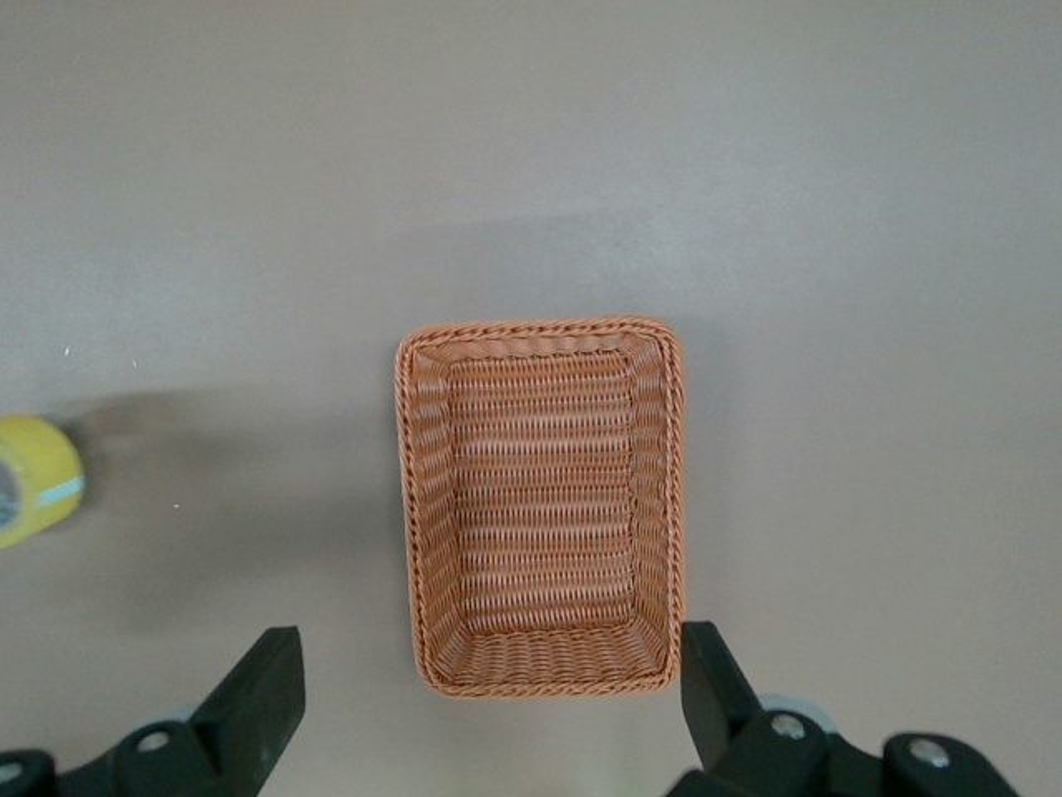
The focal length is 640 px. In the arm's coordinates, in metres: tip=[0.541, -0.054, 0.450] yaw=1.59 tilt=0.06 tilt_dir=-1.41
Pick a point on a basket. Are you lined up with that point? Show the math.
Basket: at (540, 427)
Going straight down, the gripper lands at: (548, 405)
Gap right in the picture ≈ -0.008 m
Gap up in the picture ≈ -0.021 m
Picture right, in the arm's axes = (cos(yaw), sin(yaw)) = (cos(1.59), sin(1.59)) = (-0.019, 1.000)
Picture up, in the arm's axes = (-sin(yaw), cos(yaw)) = (-1.000, -0.019)
Move = gap right × picture right + gap up × picture up = -0.008 × (-0.019, 1.000) + (-0.021) × (-1.000, -0.019) = (0.021, -0.008) m
Target = tip + move = (0.541, -0.054) + (0.021, -0.008) = (0.562, -0.062) m
Length of the move = √(0.021² + (-0.008)²) = 0.022 m
Lined up (within 0.02 m)? 0.022 ≥ 0.02, so no
